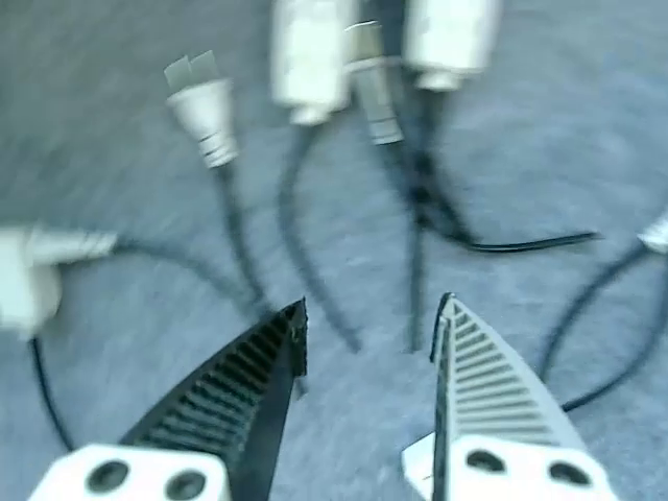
Can you see the white socket block?
Yes
Is point (x=589, y=263) less than 6in away from where the picture was taken?
No
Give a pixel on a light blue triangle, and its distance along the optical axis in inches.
Not in the image
